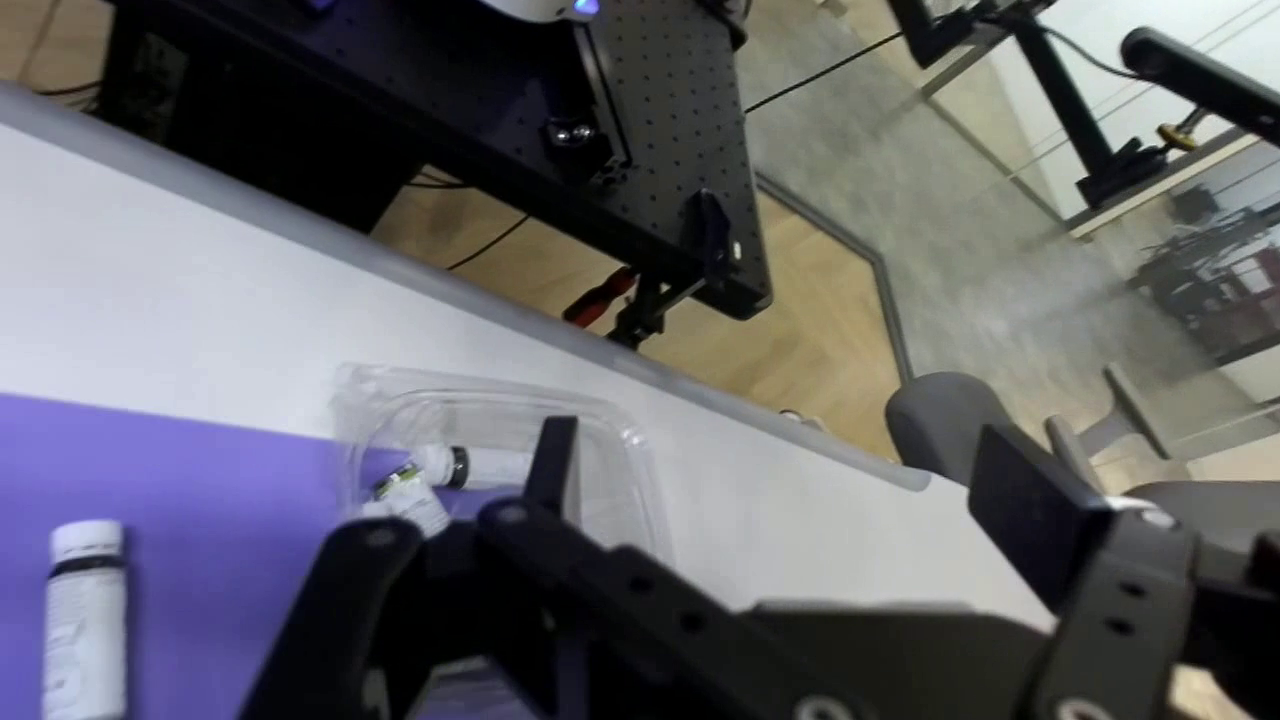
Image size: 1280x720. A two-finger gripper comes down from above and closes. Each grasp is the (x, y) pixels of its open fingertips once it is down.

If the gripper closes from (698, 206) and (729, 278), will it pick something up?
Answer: No

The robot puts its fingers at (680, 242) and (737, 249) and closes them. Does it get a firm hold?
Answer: Yes

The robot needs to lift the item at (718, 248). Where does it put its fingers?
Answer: [[682, 216], [743, 266]]

